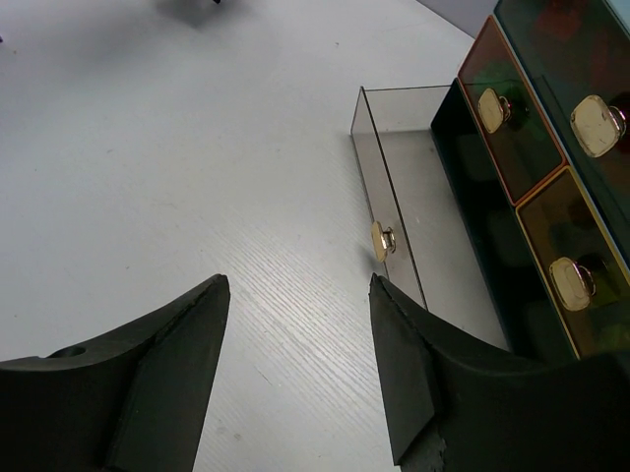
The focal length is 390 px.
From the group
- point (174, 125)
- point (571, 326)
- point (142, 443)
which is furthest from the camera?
point (174, 125)

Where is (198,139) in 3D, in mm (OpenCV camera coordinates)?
(-136, -119, 445)

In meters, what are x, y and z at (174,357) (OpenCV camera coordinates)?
(-0.034, 0.028, 0.093)

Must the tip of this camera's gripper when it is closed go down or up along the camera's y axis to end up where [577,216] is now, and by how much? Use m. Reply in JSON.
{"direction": "up", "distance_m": 0.035}

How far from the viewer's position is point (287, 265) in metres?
0.394

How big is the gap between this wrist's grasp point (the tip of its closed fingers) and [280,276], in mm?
241

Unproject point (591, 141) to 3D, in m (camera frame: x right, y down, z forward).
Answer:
(0.179, -0.065, 0.247)

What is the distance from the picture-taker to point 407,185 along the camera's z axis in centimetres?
44.7

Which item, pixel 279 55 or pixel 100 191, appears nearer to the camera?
pixel 100 191

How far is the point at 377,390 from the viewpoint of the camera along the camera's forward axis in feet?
1.157

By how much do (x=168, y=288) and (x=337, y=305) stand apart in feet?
0.540

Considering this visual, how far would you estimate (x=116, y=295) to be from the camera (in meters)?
0.364

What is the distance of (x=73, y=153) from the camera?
1.384 feet

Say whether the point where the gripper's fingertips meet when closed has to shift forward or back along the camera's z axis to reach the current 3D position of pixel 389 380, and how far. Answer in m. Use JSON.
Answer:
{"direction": "back", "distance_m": 0.035}

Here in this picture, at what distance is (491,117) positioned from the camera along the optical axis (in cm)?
34.4

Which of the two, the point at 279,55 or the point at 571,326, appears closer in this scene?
the point at 571,326

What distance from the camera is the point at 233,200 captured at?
418 mm

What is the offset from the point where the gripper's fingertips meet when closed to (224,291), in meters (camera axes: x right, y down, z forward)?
(-0.029, 0.003, -0.001)

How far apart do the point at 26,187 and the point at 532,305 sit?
1.690ft

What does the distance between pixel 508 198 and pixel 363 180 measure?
0.511 ft

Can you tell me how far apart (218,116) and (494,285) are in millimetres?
366

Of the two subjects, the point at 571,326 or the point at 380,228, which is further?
the point at 380,228

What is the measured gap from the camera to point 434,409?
2.84 inches

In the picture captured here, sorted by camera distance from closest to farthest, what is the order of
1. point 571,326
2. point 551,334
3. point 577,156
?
point 577,156
point 571,326
point 551,334

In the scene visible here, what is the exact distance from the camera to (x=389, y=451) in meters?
0.333

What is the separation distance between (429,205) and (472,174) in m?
0.057

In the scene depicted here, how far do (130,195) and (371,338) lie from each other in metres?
0.291
